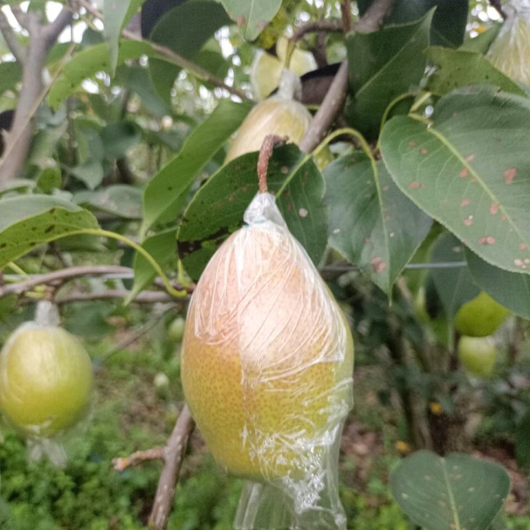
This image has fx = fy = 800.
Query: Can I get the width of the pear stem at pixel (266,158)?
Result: 0.004 meters
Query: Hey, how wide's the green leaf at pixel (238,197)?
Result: 0.062 meters
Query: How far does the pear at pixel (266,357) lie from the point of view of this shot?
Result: 0.322 meters
